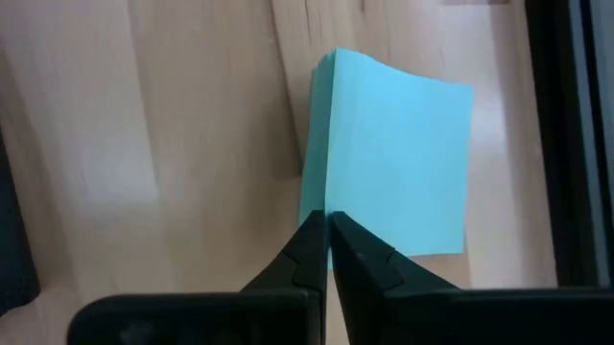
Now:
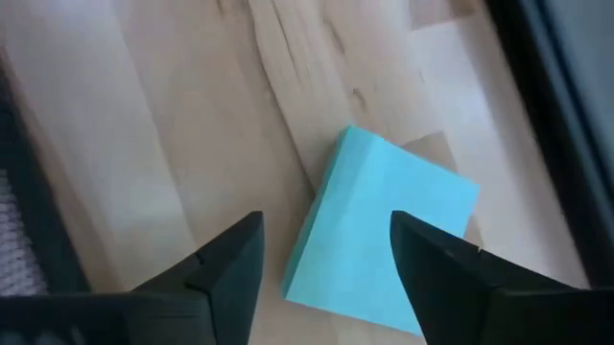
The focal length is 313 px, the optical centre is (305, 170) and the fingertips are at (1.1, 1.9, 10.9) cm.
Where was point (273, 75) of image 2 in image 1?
[281, 18]
